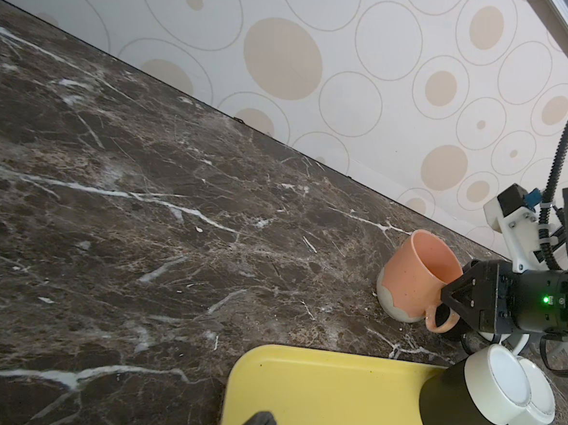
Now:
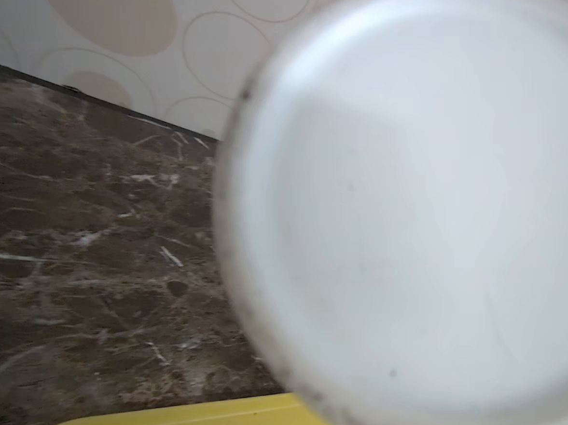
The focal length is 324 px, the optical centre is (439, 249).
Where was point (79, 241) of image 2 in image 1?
[257, 224]
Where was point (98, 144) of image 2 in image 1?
[261, 159]
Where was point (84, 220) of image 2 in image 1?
[259, 210]
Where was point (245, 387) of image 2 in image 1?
[362, 348]
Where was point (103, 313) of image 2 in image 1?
[275, 275]
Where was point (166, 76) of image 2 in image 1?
[303, 115]
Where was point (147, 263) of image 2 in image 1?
[296, 246]
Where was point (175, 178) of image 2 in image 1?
[306, 189]
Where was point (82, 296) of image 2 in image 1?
[262, 261]
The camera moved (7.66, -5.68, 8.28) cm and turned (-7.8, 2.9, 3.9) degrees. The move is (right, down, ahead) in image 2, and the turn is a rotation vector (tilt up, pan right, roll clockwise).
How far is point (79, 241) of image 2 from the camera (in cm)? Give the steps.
In image 1: (257, 224)
Lens distortion: small
Corrected for the turn = (257, 224) rotated by (7.8, -2.9, -3.9) degrees = (228, 191)
Shift in x = 228 − 79 = 149 px
Pixels from centre = 228 − 439 = -211 px
Depth = (focal length × move right − pixels from centre × move ahead) / shift = (324 × 7.66 − (-211) × 8.28) / 149 = (2481.84 − (-1747.08)) / 149 = 4228.92 / 149 = 28.4 cm
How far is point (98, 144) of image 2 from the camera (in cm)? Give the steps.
In image 1: (261, 159)
Lens distortion: small, but non-square pixels can throw off triangulation
Depth ≈ 34.1 cm
